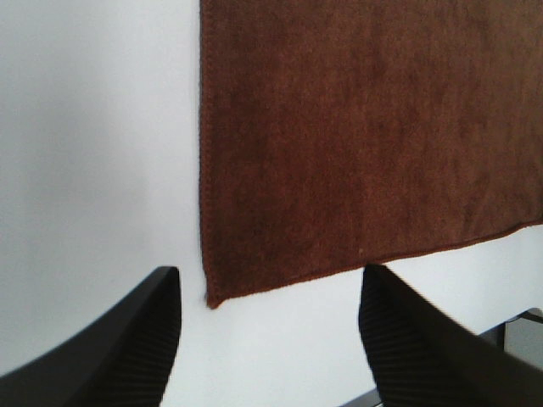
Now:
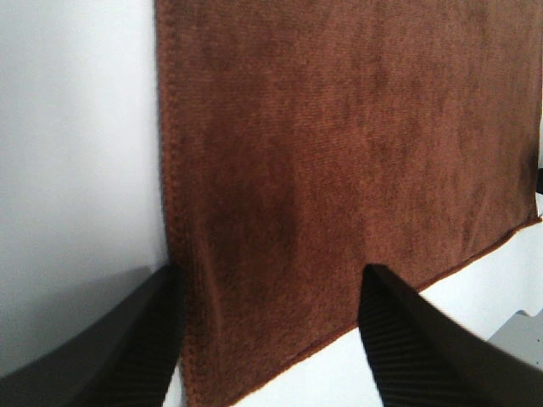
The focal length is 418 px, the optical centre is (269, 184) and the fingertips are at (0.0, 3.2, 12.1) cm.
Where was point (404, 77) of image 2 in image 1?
[401, 70]
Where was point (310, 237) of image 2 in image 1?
[313, 187]
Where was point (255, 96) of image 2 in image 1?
[270, 71]
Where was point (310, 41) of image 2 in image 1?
[315, 35]
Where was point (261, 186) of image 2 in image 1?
[274, 140]
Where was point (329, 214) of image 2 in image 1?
[330, 172]
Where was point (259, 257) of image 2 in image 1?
[271, 194]
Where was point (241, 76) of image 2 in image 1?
[260, 56]
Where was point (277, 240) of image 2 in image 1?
[285, 183]
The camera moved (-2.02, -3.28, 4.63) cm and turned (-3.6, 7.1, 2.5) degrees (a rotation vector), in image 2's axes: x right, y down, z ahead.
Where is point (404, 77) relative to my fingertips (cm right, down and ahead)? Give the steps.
In image 1: (401, 70)
Lens distortion: small
Corrected for the turn = (401, 70) rotated by (3.6, -7.1, -2.5) degrees = (342, 41)
Disparity in x = 342 - 404 = -62 px
Pixels from centre = 342 - 269 = 73 px
Depth = (focal length * move right - pixels from centre * move ahead) / disparity = (418 * (-2.02) - 73 * 4.63) / (-62) = (-844.36 - 337.99) / (-62) = -1182.35 / (-62) = 19.1 cm
Right of the camera = (x - centre x) * depth / focal length = (404 - 269) * 19.1 / 418 = 6.2 cm
Down from the camera = (y - centre y) * depth / focal length = (77 - 184) * 19.1 / 418 = -4.9 cm
From the fingertips = (right, down, depth) - fingertips = (6.2, -4.9, 19.1) - (0.0, 3.2, 12.1) = (6.2, -8.1, 7.0) cm
Between the fingers? no
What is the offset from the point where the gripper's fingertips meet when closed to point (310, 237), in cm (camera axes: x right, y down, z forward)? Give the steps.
In image 1: (313, 187)
Lens distortion: small
Corrected for the turn = (313, 187) rotated by (3.6, -7.1, -2.5) degrees = (261, 160)
Disparity in y = 160 - 237 = -77 px
Pixels from centre = 160 - 184 = -24 px
Depth = (focal length * move down - pixels from centre * move ahead) / disparity = (418 * (-3.28) - (-24) * 4.63) / (-77) = (-1371.04 - (-111.12)) / (-77) = -1259.92 / (-77) = 16.4 cm
Right of the camera = (x - centre x) * depth / focal length = (310 - 269) * 16.4 / 418 = 1.6 cm
Down from the camera = (y - centre y) * depth / focal length = (237 - 184) * 16.4 / 418 = 2.1 cm
From the fingertips = (right, down, depth) - fingertips = (1.6, 2.1, 16.4) - (0.0, 3.2, 12.1) = (1.6, -1.1, 4.3) cm
Between the fingers? no
